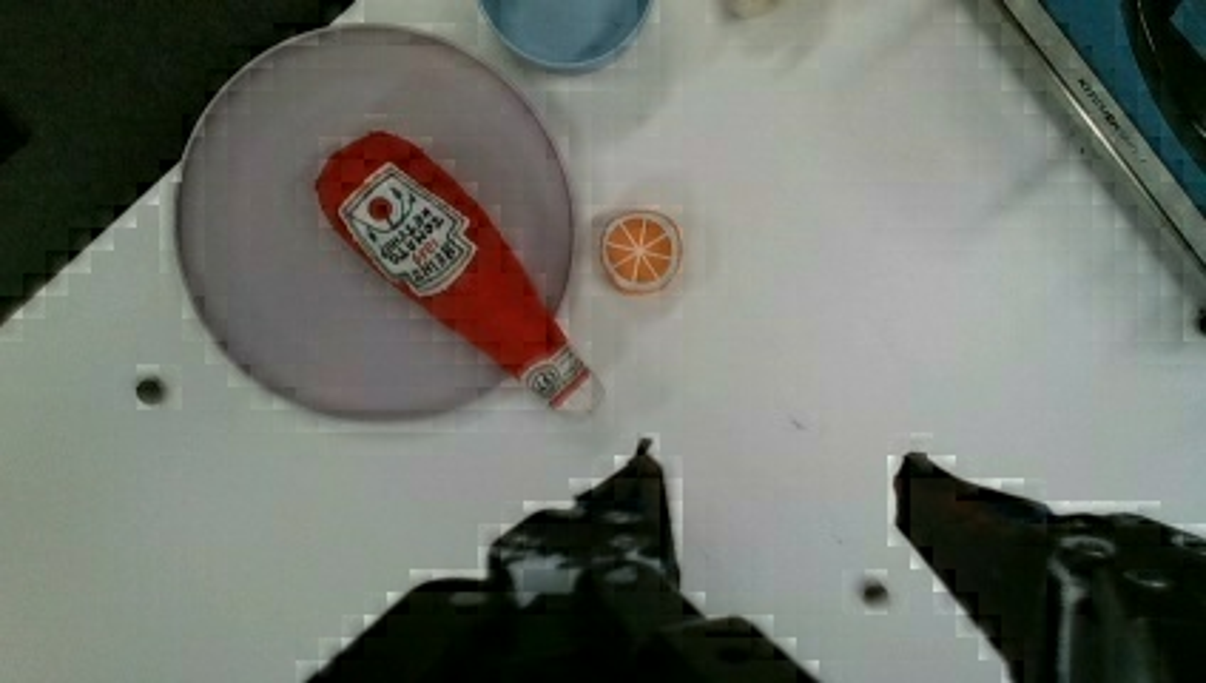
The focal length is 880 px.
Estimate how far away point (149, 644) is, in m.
0.551
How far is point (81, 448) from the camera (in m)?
0.553
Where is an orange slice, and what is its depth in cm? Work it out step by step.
Location: (641, 251)
Edges: (641, 212), (641, 294)
Apparent size = 294 − 212 = 82 px
Physical size ≈ 5.2 cm
Depth = focal length × physical size / apparent size = 880 × 5.2 / 82 = 55.8 cm
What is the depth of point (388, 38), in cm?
52.1
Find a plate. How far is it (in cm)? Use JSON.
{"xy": [271, 286], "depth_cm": 54.8}
